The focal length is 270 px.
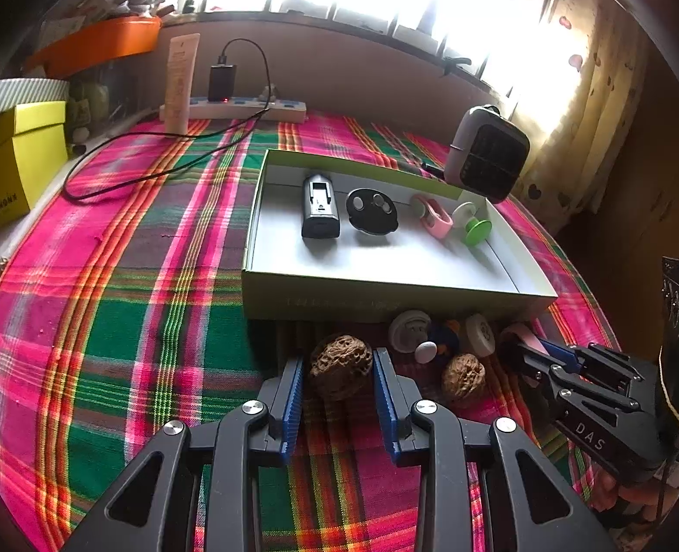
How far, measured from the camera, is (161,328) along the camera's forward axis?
116 mm

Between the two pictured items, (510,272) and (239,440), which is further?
(510,272)

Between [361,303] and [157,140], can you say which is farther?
[157,140]

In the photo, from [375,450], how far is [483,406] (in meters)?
0.075

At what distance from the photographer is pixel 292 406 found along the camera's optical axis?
0.081 m

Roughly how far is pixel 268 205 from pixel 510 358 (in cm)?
21.4

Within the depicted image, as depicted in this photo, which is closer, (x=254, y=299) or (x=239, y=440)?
(x=239, y=440)

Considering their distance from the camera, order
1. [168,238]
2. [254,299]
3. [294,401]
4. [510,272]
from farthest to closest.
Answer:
[510,272], [168,238], [254,299], [294,401]

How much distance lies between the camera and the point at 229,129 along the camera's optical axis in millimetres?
313

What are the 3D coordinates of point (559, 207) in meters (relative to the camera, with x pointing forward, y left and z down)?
(0.662, -0.748, -0.245)

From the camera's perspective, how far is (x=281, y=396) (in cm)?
8.3

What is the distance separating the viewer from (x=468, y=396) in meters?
0.113

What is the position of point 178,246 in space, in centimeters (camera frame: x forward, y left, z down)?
(15.5, 10.8, -2.1)

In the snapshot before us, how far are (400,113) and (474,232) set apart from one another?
0.475m

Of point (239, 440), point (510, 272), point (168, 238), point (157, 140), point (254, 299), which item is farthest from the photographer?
point (157, 140)

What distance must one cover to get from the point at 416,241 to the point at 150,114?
51.8cm

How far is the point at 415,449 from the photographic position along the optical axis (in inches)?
2.45

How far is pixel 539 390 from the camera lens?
0.147 m

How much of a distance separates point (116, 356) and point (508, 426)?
0.560 feet

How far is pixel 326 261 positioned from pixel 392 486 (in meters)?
0.139

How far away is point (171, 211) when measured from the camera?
0.175 m

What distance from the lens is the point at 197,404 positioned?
0.098 m

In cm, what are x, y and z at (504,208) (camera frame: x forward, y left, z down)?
(38.5, -28.0, -11.8)
